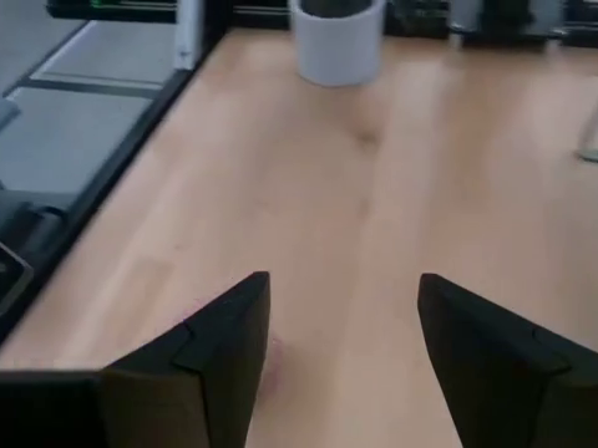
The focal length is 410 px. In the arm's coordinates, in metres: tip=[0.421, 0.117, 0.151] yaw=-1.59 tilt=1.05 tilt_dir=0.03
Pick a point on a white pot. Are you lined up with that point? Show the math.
White pot: pixel (338, 40)
Going straight down, the gripper lands at: (352, 431)
Gap right in the image ≈ 0.007 m (measured parallel to the ground, though from here the point appears left of the landing spot)
Gap up in the image ≈ 0.333 m
Image right, in the arm's axes = (cos(yaw), sin(yaw)) = (cos(-1.59), sin(-1.59)) = (-0.019, -1.000)
Image up, in the arm's axes = (-sin(yaw), cos(yaw)) = (1.000, -0.019)
Move = gap right · image right + gap up · image up = 0.007 · (-0.019, -1.000) + 0.333 · (1.000, -0.019) = (0.333, -0.013) m
Target = tip + move = (0.421, 0.117) + (0.333, -0.013) = (0.754, 0.104) m
Length of the move = √(0.333² + (-0.013)²) = 0.333 m
Lined up (within 0.02 m)? 0.333 ≥ 0.02, so no
